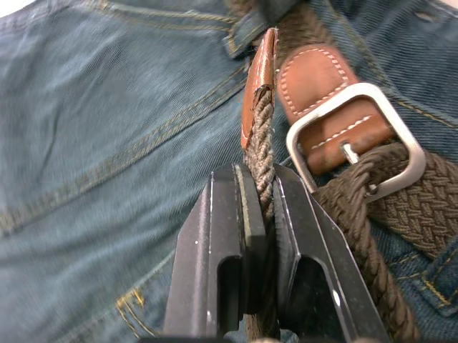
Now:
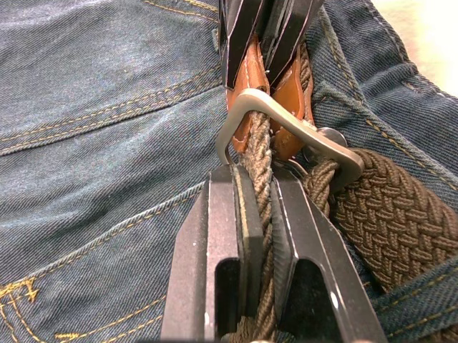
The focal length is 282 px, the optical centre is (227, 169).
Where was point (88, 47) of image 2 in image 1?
[118, 81]
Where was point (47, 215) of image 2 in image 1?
[136, 236]
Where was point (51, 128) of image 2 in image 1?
[111, 164]
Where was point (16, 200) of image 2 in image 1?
[105, 228]
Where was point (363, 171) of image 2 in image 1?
moved
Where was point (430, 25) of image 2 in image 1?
out of view
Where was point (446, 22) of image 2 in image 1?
out of view
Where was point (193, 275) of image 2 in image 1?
on the gripper
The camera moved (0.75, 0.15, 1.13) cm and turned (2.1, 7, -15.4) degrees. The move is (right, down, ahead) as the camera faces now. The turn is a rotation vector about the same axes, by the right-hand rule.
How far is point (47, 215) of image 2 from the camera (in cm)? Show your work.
Same point in image 1: (136, 236)
Lens distortion: small
With the camera's turn undone = (136, 236) rotated by (-2.1, -7, 15.4) degrees = (78, 218)
Shift in x = 78 - 47 = 31 px
Pixels from centre = 78 - 227 = -149 px
Depth = (focal length * move right - pixels from centre * move ahead) / shift = (282 * 0.75 - (-149) * 1.13) / 31 = (211.5 - (-168.37)) / 31 = 379.87 / 31 = 12.3 cm
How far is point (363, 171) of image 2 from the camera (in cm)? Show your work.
Same point in image 1: it moved, so can't triangulate
Depth ~ 8.7 cm
